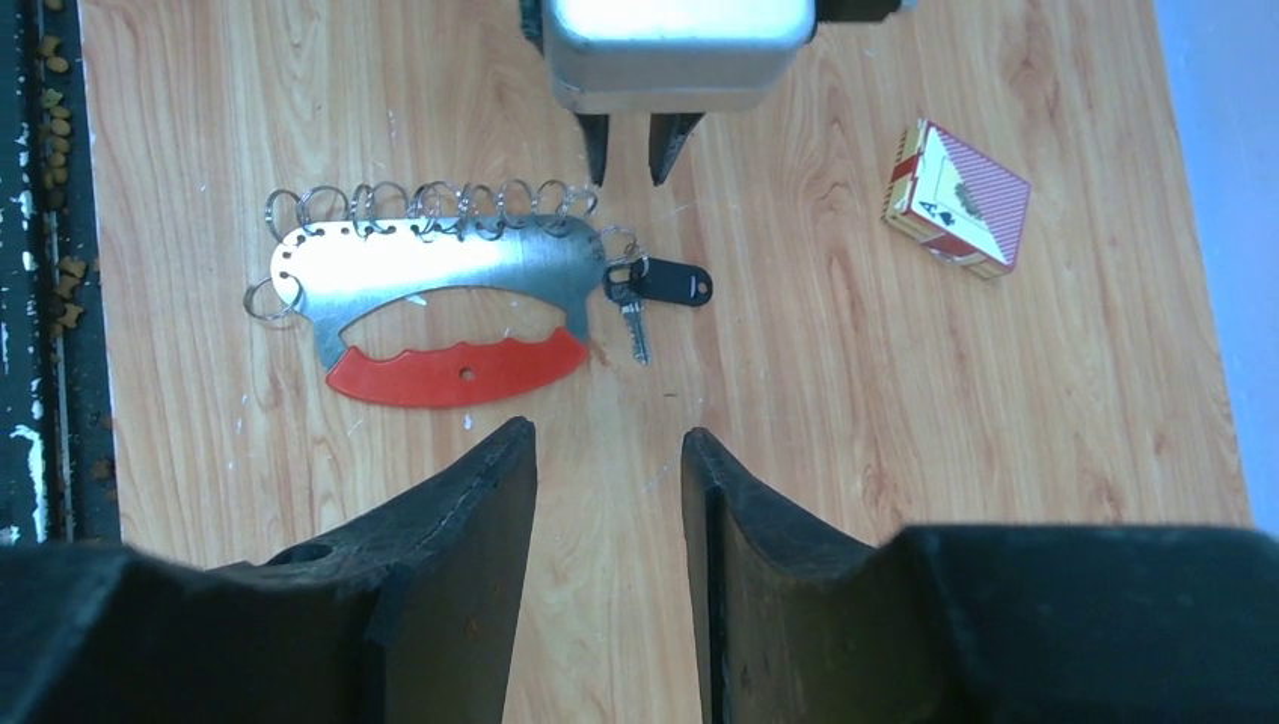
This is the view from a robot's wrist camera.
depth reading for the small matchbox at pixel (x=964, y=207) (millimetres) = 395
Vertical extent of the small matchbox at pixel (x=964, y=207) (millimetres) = 21
